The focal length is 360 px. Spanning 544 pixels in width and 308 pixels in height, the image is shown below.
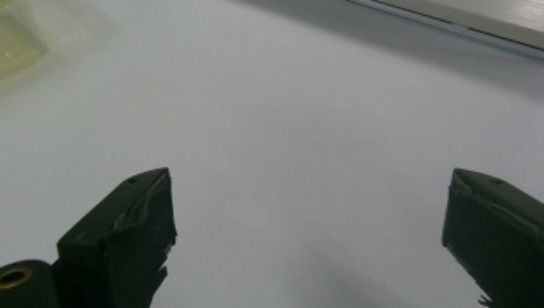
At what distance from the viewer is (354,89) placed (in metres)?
0.21

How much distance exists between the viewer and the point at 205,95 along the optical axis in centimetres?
21.2

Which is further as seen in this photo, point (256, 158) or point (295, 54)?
point (295, 54)

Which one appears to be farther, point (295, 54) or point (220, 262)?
point (295, 54)

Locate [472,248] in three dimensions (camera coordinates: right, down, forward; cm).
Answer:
(4.5, 2.1, 7.8)

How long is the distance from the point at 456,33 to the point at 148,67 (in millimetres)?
199

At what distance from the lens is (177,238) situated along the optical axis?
15.7cm

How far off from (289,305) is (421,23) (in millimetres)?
200

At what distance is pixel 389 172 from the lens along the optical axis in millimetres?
170

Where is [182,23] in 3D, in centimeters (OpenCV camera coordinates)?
(-6.4, -9.3, 26.0)

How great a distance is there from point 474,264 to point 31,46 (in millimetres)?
294

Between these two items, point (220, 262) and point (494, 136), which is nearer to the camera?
point (220, 262)

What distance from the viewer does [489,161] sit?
0.17m

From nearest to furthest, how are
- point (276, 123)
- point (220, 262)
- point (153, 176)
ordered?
point (153, 176) → point (220, 262) → point (276, 123)

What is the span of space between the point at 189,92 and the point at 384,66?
0.12m

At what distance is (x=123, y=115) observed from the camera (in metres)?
0.21

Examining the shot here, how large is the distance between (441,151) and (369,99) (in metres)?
0.05

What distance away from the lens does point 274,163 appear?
179mm

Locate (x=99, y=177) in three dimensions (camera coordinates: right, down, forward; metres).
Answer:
(-0.087, 0.012, 0.181)

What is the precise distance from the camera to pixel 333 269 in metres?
0.14

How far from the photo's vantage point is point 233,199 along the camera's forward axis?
168mm

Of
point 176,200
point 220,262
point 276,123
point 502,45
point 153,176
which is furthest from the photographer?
point 502,45

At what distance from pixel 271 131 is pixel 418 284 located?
10.2 cm
